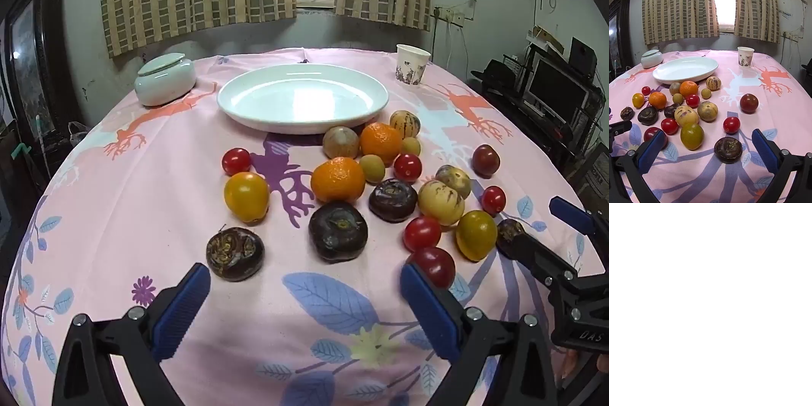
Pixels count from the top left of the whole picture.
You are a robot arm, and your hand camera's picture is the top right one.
The front-to-back separation from pixel [722, 141] back to pixel [689, 79] is 0.141 meters.
The front-to-back separation from the dark chestnut @ [728, 150] back to pixel [759, 42] is 0.759 meters.
The front-to-back separation from pixel [780, 116] back to pixel [723, 78] is 0.155 meters.
